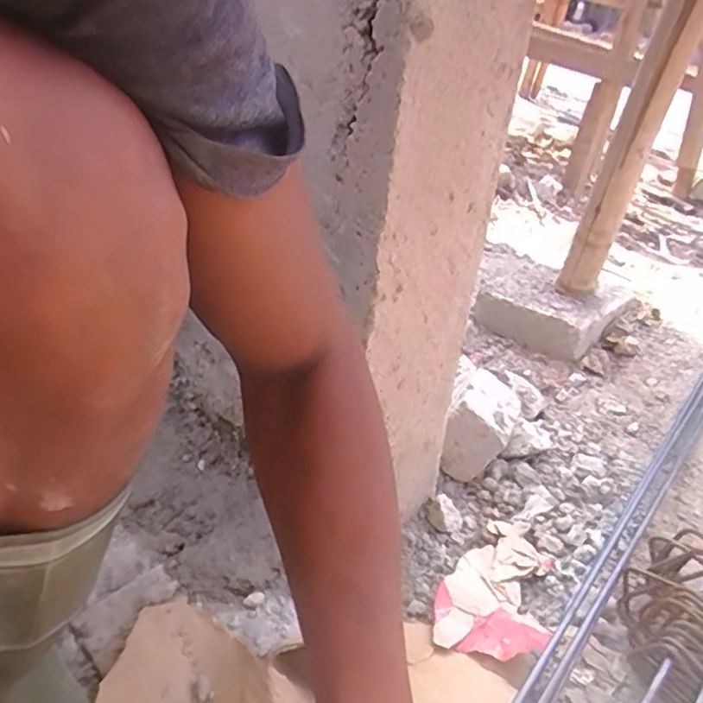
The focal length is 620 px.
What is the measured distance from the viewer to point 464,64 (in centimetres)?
38.4

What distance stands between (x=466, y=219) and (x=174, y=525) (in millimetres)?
408

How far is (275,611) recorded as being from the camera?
1.768 ft

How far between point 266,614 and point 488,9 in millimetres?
488

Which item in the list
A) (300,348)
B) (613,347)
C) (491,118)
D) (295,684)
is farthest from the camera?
(613,347)

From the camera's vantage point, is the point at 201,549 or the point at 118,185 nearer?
the point at 118,185

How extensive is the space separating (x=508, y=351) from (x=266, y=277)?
689 mm

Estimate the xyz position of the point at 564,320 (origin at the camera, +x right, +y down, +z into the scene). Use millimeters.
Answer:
(297, -43, 864)

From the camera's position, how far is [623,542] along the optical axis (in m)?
0.631

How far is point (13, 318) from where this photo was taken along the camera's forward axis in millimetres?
159

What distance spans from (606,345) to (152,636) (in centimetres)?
71.0

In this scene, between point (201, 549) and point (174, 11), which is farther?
point (201, 549)

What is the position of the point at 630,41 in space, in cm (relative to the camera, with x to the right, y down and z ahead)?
(65.0, -72.1, 144.0)

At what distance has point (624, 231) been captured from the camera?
1.445 m

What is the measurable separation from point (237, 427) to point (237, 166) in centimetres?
50.1

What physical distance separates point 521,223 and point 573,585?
3.197 feet

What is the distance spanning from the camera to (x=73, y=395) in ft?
0.596

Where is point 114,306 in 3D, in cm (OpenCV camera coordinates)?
(-6.7, -1.3, 17.4)

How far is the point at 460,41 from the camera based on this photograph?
37.1cm

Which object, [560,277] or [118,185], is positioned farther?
[560,277]

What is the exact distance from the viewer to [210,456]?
27.12 inches

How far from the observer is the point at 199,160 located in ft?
0.659

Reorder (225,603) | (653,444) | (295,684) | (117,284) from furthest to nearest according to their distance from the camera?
(653,444), (225,603), (295,684), (117,284)
